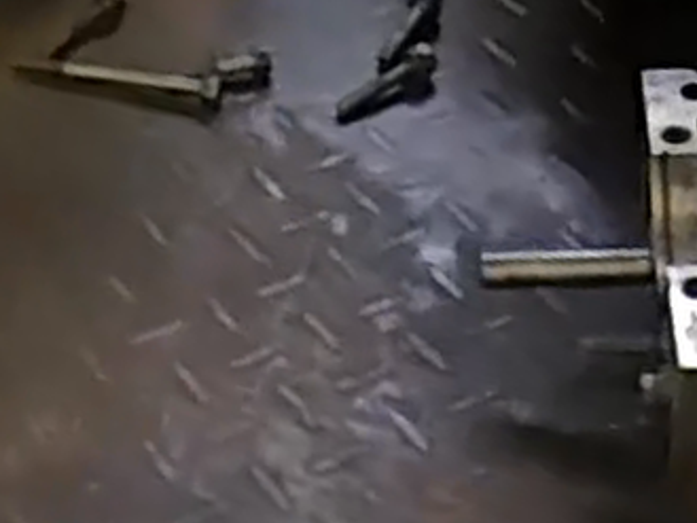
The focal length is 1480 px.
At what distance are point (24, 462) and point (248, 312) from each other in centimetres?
11.3

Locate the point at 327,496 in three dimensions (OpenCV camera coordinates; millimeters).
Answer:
(-8, 81, 523)

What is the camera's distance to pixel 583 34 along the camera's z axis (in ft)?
2.423

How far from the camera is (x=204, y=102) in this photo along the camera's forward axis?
67.6 cm

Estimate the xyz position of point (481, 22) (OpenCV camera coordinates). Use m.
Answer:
(0.062, -0.115, 0.732)

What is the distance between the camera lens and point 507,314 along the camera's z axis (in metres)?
0.596

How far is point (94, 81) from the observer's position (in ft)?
2.243

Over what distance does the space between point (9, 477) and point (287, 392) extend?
0.354 ft

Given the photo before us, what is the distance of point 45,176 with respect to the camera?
0.636 meters

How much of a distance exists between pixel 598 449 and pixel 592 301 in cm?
7.7

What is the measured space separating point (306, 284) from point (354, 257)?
0.025 meters

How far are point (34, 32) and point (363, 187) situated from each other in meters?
0.186

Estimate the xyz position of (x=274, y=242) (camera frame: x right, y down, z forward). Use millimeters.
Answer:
(-30, -8, 611)

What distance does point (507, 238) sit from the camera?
0.626 m

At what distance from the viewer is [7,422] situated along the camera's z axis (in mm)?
529

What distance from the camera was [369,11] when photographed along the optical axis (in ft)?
2.390

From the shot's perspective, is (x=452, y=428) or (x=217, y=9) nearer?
(x=452, y=428)

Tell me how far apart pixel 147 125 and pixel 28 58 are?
74mm

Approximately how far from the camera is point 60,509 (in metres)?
0.506
